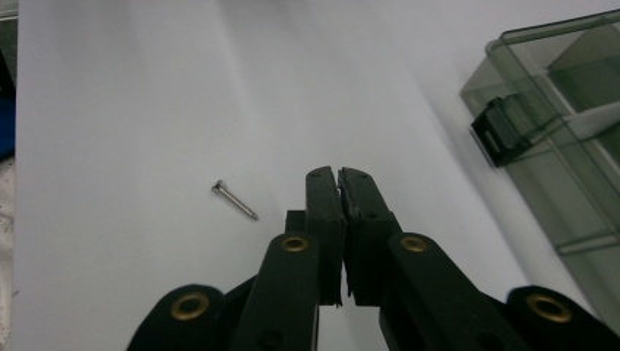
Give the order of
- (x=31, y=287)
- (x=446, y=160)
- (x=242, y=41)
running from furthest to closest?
(x=242, y=41), (x=446, y=160), (x=31, y=287)

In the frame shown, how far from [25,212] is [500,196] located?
0.721 feet

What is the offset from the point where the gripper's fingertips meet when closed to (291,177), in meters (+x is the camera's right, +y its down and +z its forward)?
(-0.017, -0.005, 0.041)

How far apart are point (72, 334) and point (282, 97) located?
138mm

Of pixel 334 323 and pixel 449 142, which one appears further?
pixel 449 142

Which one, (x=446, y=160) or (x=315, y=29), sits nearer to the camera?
(x=446, y=160)

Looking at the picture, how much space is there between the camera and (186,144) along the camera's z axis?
0.16 meters

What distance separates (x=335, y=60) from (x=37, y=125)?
157mm

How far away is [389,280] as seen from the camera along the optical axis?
2.79 inches

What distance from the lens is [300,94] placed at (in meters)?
0.17

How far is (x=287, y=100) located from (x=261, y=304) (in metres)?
0.13

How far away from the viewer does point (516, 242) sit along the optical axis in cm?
15.0

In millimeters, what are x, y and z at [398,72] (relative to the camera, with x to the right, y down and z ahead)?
(52, -60, 187)

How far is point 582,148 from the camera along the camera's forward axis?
0.401 feet

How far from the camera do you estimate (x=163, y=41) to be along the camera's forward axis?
0.18m

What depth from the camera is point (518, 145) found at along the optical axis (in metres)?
0.14

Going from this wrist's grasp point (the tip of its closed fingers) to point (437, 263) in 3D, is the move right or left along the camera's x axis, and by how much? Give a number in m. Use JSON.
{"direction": "right", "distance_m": 0.017}

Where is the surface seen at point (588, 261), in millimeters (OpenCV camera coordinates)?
(118, 36, 133)

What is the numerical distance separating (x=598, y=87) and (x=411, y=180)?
11.5cm

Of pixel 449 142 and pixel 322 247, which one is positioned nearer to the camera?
pixel 322 247

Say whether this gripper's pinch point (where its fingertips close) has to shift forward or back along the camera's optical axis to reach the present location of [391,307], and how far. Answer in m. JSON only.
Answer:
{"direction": "back", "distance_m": 0.041}

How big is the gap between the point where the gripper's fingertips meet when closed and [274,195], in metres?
0.04

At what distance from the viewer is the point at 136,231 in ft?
0.45

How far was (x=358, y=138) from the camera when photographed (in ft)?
0.54

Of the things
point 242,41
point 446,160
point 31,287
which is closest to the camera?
point 31,287

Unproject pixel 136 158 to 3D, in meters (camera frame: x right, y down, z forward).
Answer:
(-0.082, -0.008, 0.151)
